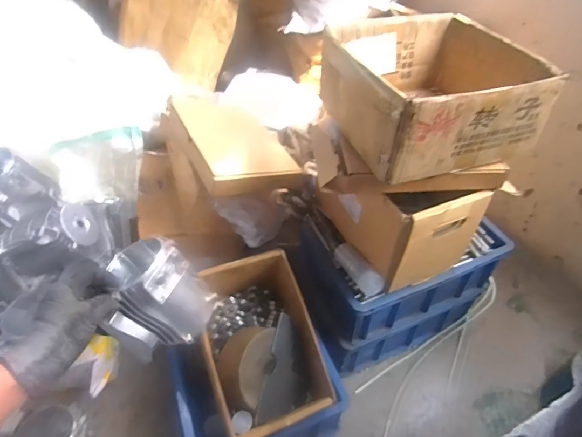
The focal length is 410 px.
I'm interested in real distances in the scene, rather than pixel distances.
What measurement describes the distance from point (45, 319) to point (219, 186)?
1.128ft

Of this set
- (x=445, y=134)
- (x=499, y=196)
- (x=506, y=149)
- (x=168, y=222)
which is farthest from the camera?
(x=499, y=196)

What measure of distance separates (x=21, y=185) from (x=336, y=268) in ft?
2.018

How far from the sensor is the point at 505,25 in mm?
1038

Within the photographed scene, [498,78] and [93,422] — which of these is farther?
[93,422]

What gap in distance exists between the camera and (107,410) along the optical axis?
0.858m

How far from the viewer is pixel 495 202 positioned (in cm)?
120.9

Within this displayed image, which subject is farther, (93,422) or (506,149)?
(93,422)

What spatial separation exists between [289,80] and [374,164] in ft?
3.191

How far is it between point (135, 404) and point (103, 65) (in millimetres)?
928

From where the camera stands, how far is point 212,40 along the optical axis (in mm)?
1280

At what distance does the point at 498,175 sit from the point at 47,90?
3.817ft

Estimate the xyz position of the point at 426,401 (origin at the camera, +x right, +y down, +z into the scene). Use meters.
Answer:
(0.299, 0.401, 0.888)

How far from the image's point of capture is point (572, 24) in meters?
0.903

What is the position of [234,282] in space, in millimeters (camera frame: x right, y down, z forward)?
(-118, 136, 878)

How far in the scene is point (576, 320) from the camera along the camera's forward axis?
1057mm

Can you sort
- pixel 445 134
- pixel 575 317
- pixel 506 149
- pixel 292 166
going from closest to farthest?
pixel 445 134 < pixel 506 149 < pixel 292 166 < pixel 575 317

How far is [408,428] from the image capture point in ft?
2.785

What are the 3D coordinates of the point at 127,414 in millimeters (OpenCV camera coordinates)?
(-329, 396, 852)

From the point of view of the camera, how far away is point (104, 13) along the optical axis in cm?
167.9

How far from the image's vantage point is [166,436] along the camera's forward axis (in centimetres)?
82.2

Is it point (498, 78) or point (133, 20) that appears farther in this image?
point (133, 20)

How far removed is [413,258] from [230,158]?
1.245 feet
